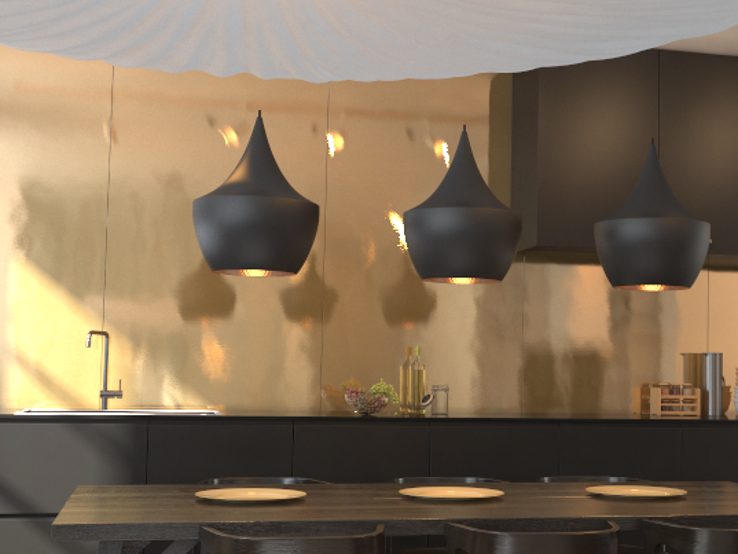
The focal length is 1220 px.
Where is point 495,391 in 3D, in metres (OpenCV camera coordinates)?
(0.67, 0.60, 6.39)

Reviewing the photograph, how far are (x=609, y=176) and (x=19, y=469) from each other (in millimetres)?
3096

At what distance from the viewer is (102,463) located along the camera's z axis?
211 inches

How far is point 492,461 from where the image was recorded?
564 centimetres

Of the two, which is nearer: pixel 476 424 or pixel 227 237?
pixel 227 237

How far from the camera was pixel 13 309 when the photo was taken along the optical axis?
602 centimetres

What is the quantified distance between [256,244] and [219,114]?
99.7 inches

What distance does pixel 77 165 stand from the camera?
612 centimetres

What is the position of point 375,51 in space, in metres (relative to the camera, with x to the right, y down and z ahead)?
(0.01, -0.24, 1.32)

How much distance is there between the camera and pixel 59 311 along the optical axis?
606cm

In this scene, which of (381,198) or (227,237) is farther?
(381,198)

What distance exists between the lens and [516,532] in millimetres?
3267

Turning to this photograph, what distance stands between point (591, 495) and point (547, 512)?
1.83ft

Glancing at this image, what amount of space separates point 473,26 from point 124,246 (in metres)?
5.08

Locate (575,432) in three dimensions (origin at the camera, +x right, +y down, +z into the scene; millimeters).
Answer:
(981, 740, 5721)

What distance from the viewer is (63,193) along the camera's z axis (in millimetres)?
6099

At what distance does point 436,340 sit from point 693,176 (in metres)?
1.58

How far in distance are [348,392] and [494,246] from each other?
1.96 meters

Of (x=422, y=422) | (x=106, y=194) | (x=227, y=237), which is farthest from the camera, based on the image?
(x=106, y=194)

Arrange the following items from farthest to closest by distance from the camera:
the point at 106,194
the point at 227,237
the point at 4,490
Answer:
the point at 106,194 → the point at 4,490 → the point at 227,237

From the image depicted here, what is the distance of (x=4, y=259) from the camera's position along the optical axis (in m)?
6.03

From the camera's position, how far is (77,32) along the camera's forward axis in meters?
1.30

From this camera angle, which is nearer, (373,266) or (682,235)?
(682,235)
